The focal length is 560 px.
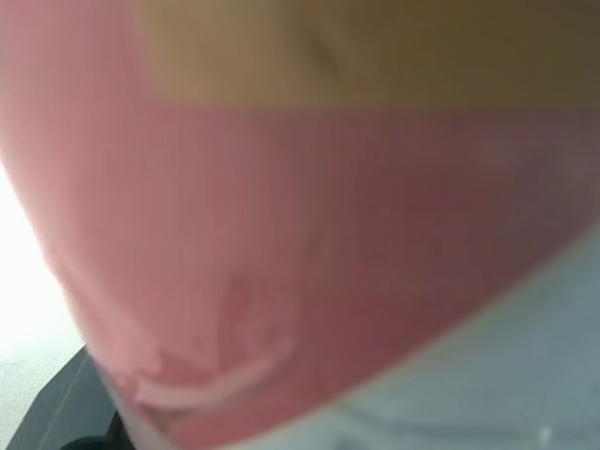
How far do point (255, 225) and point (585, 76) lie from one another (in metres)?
0.030

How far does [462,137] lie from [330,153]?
0.036 feet

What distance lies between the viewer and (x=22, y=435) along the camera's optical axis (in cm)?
6.2

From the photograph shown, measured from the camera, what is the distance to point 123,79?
0.050 meters

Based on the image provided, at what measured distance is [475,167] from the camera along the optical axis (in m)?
0.047

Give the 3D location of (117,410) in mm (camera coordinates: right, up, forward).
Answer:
(-21, -22, 66)

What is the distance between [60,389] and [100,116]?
0.034m

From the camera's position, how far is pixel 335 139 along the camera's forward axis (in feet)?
0.153

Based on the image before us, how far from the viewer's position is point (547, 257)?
51mm

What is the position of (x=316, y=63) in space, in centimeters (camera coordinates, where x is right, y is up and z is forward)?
(0.1, 1.3, 4.5)

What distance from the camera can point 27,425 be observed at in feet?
0.205

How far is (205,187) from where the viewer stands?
0.051 meters

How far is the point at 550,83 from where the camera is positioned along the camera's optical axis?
4.5 centimetres

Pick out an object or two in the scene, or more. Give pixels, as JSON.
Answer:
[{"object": "tube wall", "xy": [345, 230]}]
